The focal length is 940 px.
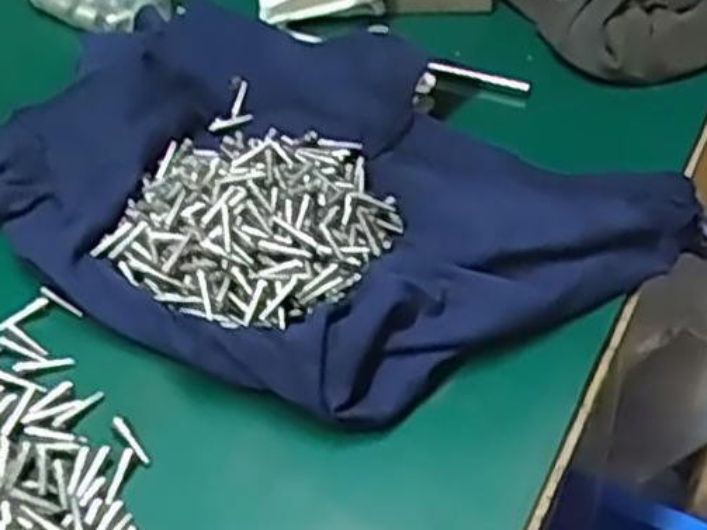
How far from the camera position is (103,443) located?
1.257ft

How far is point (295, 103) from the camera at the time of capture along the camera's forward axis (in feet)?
1.695

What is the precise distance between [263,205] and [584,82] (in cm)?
22.9

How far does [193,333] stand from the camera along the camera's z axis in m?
0.398

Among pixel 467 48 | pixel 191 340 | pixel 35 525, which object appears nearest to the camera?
pixel 35 525

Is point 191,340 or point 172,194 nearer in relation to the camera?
point 191,340

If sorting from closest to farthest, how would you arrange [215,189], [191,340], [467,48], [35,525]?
[35,525]
[191,340]
[215,189]
[467,48]

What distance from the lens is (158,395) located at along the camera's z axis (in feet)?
1.298

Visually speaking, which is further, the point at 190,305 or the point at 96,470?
the point at 190,305

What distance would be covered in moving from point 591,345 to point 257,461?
0.152 metres

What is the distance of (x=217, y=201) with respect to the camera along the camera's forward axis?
17.16 inches

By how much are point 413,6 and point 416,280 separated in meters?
0.275

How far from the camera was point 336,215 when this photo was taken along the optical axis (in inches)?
17.17

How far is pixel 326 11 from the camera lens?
586 millimetres

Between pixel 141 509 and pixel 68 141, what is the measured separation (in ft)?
0.666

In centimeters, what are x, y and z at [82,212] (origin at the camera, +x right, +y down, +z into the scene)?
(-12.9, -2.5, 45.0)

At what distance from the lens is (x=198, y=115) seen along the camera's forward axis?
51.7cm

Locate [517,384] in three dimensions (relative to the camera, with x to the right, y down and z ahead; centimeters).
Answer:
(6.8, 5.0, 39.3)

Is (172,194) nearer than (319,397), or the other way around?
(319,397)

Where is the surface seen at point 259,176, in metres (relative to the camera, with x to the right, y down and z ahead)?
(-0.045, -0.042, 0.446)

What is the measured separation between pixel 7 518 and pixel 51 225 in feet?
0.492

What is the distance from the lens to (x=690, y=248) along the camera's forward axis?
1.582 feet

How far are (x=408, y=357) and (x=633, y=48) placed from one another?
0.879ft
